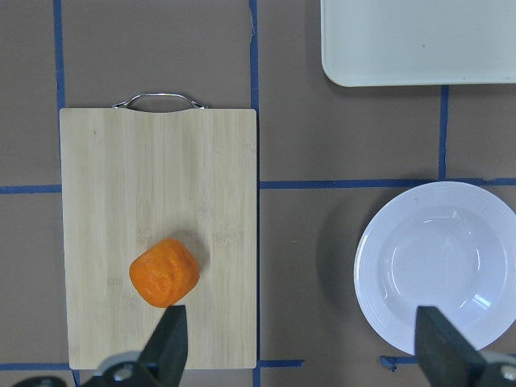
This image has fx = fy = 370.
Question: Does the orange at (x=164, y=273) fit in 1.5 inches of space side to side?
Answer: Nope

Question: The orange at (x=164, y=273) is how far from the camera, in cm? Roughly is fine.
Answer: 42 centimetres

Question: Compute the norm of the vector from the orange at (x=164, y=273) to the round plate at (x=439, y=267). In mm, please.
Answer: 349 millimetres

